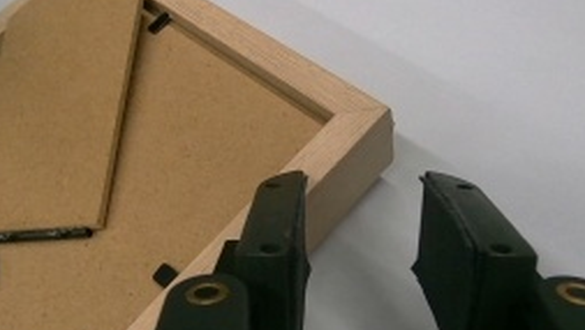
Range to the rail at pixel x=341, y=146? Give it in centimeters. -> 10.1 centimeters.
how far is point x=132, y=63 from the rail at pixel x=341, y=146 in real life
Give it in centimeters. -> About 7.3 centimeters.
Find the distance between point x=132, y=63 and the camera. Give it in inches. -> About 5.7 inches from the camera.
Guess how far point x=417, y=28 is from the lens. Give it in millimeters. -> Estimated at 167 millimeters.
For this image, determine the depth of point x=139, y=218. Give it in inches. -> That's 4.7 inches.
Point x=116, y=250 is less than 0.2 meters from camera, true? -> Yes
